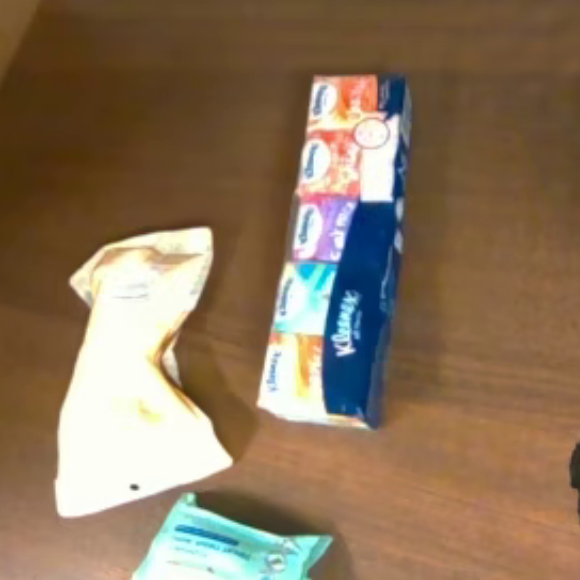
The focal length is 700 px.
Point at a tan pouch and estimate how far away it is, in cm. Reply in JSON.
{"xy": [139, 446], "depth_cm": 51.9}
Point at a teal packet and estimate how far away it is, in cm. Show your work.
Location: (210, 551)
Endpoints: (156, 538), (329, 538)
Size in the image = 329 - 156 = 173 px
Real size ≈ 11.7 cm
Depth = focal length * real size / size in the image = 700 * 11.7 / 173 = 47.3 cm
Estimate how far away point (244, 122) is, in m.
0.644
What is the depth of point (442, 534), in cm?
44.0
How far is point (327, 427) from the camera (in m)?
0.496
